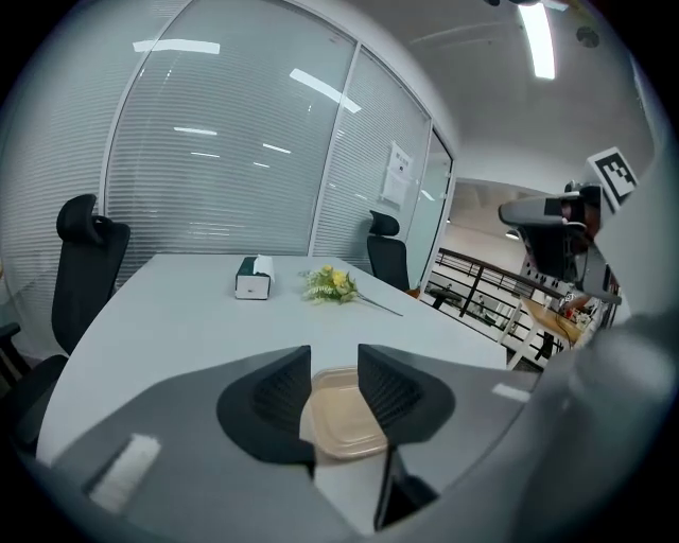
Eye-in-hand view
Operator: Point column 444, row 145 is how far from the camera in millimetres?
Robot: 1607
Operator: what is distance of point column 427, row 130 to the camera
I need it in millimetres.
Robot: 1254
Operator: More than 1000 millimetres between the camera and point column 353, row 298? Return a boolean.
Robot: false
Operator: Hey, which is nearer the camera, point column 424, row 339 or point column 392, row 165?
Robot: point column 424, row 339
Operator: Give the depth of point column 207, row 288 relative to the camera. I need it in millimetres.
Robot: 388
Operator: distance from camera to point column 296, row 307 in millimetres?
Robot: 419
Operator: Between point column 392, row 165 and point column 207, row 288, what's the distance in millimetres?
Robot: 1430
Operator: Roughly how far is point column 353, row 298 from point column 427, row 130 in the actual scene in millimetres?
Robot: 1965
